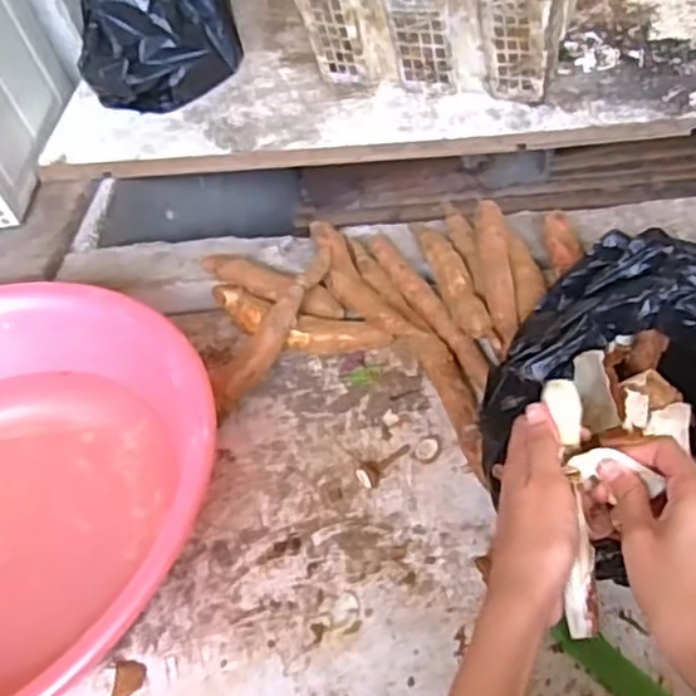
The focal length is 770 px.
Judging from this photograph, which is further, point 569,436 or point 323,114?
point 323,114

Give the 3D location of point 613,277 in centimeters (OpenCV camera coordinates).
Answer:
(23.1, -6.2, 63.4)

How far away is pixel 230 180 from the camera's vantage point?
1405 mm

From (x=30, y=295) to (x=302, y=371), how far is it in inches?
9.80

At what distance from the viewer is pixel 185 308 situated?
868mm

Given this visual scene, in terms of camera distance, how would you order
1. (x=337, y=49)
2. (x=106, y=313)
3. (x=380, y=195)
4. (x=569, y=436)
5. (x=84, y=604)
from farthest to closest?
(x=380, y=195), (x=337, y=49), (x=106, y=313), (x=84, y=604), (x=569, y=436)

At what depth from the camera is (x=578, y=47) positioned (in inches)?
38.56

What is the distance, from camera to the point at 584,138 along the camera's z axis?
88.9cm

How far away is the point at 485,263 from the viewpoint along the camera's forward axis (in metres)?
0.742

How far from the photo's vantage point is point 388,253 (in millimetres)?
816

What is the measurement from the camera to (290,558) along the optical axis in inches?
25.60

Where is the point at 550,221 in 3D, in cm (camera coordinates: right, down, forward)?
(21.4, -13.3, 77.4)

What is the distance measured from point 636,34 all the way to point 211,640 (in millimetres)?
891

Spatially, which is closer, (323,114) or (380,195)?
(323,114)

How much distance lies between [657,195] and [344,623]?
1.383 metres

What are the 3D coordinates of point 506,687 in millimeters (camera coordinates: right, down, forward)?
(74, 153, 349)

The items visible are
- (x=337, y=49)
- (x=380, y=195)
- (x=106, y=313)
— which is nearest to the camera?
(x=106, y=313)

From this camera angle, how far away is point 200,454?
0.593 meters

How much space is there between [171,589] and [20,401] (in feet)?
0.806

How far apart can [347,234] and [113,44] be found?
397 millimetres

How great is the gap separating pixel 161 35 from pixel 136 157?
155mm

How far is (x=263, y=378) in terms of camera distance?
774mm

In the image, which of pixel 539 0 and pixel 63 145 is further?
pixel 63 145
